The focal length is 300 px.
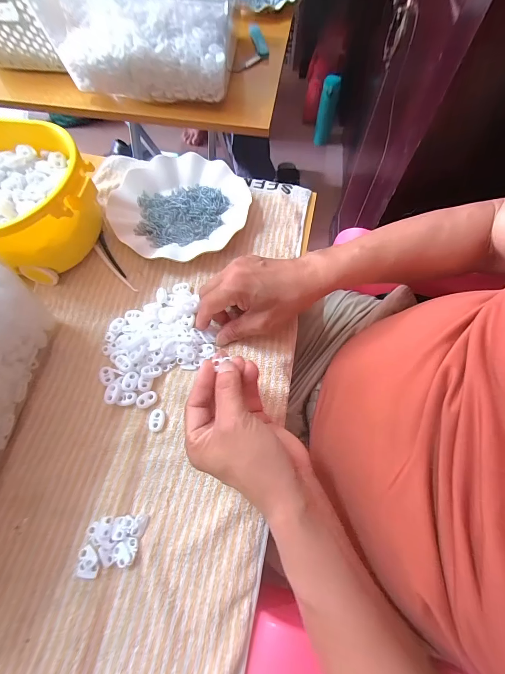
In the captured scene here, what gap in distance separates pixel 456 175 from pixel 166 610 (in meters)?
0.666

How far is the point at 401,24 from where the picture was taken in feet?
1.660

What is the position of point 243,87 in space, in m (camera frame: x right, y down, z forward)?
(-0.018, -0.464, 0.555)

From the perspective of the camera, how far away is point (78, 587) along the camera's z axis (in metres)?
0.262

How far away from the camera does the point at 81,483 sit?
0.967 ft

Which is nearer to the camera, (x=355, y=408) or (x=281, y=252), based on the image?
(x=355, y=408)

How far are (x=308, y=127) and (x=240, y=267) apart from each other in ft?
5.274

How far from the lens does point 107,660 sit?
0.245m

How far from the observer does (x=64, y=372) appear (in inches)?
13.30

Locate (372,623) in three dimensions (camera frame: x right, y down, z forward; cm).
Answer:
(8.3, 19.8, 20.6)

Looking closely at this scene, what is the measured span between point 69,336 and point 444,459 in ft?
1.277

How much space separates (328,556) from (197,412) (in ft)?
0.471

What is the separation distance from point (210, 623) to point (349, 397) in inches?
8.86

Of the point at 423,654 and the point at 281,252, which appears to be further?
the point at 281,252

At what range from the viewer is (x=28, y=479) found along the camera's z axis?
0.296 metres

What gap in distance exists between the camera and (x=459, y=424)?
21.0 cm

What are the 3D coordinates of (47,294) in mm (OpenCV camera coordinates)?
(-256, -53, 374)

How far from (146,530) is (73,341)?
0.220m

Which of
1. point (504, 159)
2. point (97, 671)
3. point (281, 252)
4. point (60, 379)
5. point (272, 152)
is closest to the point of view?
point (97, 671)

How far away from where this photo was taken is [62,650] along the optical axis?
0.813ft

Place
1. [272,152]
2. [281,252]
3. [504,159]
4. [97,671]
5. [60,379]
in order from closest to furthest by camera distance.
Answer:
[97,671]
[60,379]
[281,252]
[504,159]
[272,152]

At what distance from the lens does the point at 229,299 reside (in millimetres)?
296

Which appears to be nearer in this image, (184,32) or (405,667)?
(405,667)
